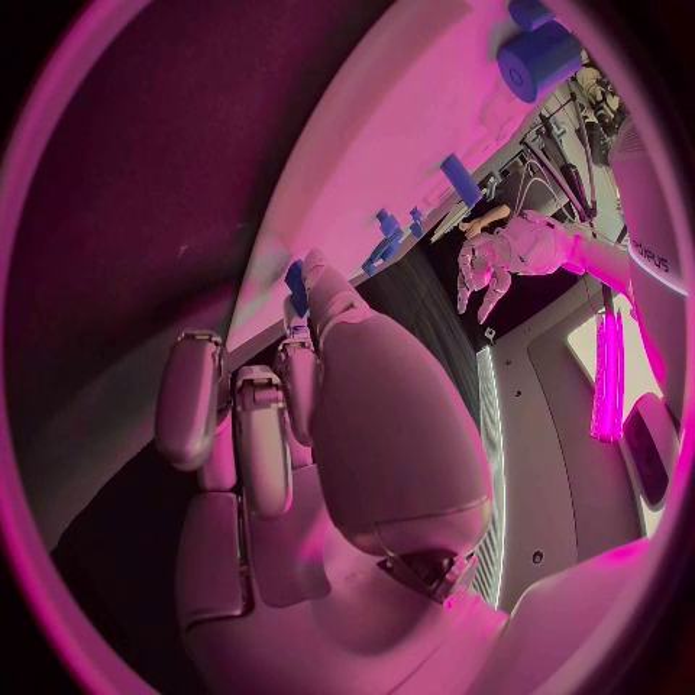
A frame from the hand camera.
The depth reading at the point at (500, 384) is 194.6 cm.
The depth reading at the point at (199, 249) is 6.4 cm.
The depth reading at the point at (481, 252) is 30.5 cm.
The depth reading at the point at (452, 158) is 10.7 cm.
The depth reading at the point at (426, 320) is 155.9 cm.
